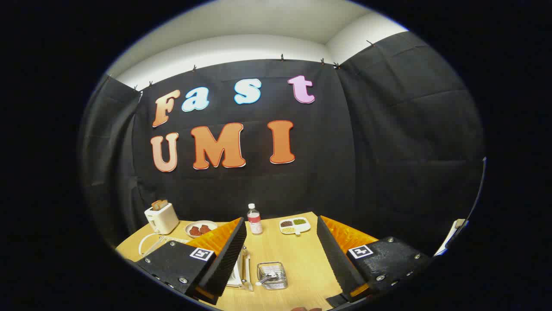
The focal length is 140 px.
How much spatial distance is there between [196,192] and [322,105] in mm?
1045

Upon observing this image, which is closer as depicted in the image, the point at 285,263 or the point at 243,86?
the point at 285,263

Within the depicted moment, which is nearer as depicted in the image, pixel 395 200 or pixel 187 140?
pixel 395 200

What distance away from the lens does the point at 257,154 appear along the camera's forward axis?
0.798 m

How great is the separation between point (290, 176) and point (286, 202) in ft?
0.608

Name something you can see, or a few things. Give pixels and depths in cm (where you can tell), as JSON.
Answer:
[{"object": "white plate", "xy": [236, 276]}, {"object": "wooden table", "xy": [297, 259], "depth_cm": 37.4}, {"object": "white cable", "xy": [140, 245]}, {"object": "small wire basket", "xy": [272, 275]}, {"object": "white toaster", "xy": [161, 217]}, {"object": "water bottle", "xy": [254, 219]}]

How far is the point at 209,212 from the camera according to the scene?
0.760 metres

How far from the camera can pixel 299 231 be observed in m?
0.554

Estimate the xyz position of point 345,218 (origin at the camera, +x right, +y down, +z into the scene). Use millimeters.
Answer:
(470, 468, 857)

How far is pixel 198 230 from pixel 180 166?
45.9cm

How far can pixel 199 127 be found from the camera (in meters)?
0.748

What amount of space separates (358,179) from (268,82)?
95.6cm

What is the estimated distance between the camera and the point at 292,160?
32.58 inches

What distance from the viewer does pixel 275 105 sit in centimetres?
81.4

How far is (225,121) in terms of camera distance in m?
0.774

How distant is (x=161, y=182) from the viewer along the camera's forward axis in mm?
713

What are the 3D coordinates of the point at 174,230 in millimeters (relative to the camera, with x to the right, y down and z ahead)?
(-572, 430, 510)

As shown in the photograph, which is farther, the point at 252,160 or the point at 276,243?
the point at 252,160
